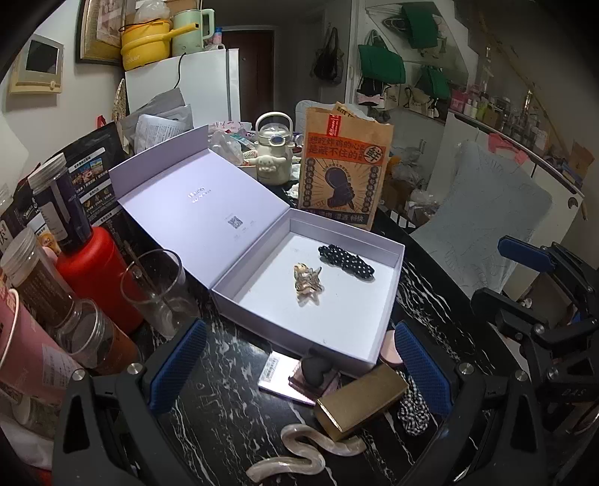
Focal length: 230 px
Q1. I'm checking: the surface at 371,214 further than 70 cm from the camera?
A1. No

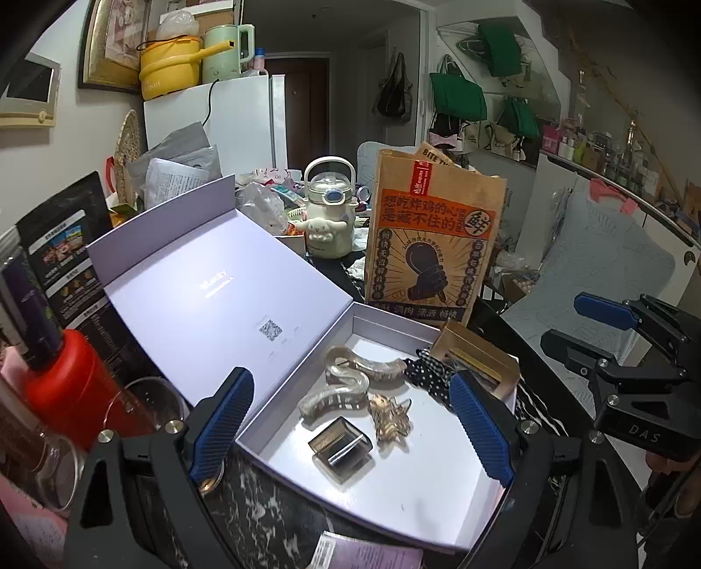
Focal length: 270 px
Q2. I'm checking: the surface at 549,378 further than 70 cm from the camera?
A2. No

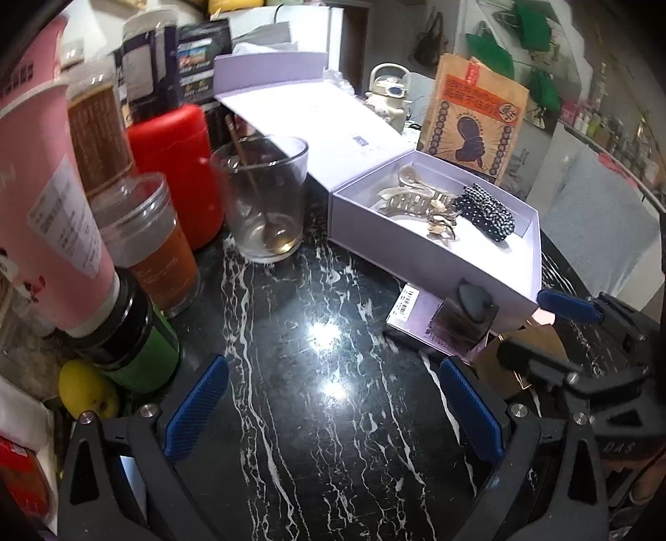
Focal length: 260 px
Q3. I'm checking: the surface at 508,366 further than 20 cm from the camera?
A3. No

